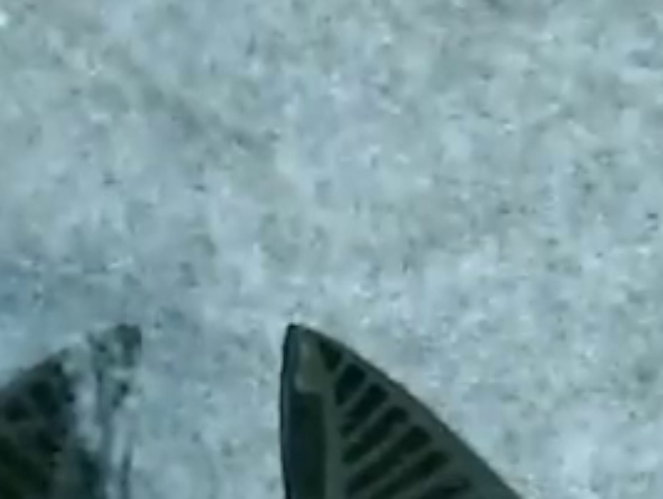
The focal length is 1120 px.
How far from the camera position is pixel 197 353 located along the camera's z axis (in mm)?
144

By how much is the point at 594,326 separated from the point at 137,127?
6.6 centimetres

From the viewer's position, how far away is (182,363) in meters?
0.144

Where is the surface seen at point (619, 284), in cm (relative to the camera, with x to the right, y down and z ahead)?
(3.8, 0.4, 15.4)

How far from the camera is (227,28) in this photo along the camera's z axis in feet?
0.495

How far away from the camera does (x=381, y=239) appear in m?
0.150

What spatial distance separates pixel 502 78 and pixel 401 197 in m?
0.023

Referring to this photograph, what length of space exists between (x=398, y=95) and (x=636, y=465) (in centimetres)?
5.7

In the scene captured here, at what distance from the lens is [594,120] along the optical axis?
15.7cm

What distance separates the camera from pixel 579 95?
6.19 inches

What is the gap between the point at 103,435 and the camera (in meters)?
0.110

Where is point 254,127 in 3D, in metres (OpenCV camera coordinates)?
(-0.010, -0.016, 0.150)

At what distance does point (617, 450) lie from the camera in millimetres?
151

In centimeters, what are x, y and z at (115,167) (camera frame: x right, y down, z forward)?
(-2.9, -1.1, 14.6)

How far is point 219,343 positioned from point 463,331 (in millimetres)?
32

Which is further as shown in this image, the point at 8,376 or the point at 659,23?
the point at 659,23

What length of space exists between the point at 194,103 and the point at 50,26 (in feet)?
0.073

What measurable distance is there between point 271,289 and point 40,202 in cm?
3.2

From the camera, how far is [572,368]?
15.1 centimetres
